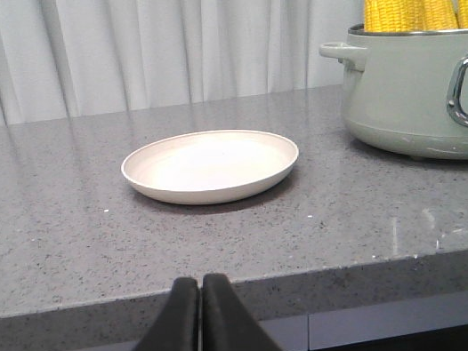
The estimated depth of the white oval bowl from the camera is 0.53 m.
